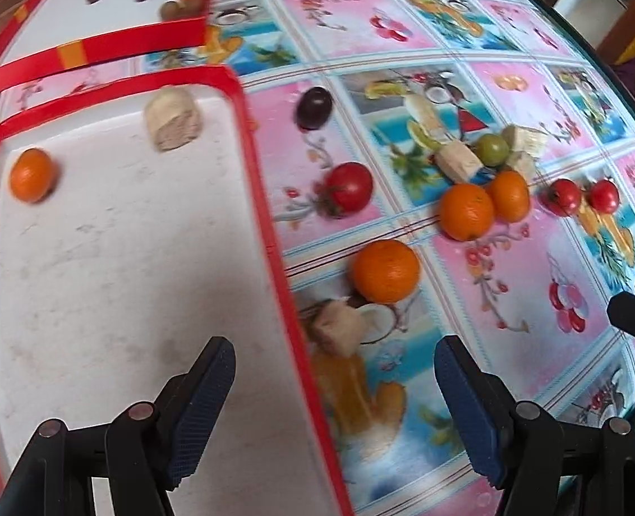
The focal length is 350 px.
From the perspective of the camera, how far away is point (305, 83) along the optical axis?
0.242 m

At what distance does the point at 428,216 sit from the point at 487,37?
0.930 ft

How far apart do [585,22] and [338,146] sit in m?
1.567

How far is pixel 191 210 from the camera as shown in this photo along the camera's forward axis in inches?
7.57

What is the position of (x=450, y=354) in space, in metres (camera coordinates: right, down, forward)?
(0.040, 0.030, 0.098)

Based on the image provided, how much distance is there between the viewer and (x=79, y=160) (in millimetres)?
191

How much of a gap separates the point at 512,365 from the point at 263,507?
169mm

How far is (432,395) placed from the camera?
0.581ft

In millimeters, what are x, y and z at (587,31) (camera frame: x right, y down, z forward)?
(1121, -951, 874)

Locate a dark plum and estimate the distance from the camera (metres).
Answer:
[313,107], 0.210 metres

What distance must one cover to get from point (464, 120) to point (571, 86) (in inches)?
9.21

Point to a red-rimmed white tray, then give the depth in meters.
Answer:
(146, 275), 0.175 meters

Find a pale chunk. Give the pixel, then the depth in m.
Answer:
(173, 125), 0.185 m

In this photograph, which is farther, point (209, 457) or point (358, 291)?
point (358, 291)

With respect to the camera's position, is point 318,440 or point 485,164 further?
point 485,164

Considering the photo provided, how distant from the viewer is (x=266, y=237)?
6.86 inches

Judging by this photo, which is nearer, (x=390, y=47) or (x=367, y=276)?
(x=367, y=276)

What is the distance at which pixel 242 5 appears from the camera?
10.94 inches

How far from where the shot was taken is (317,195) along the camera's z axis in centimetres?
21.2

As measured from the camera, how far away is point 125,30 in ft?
0.683
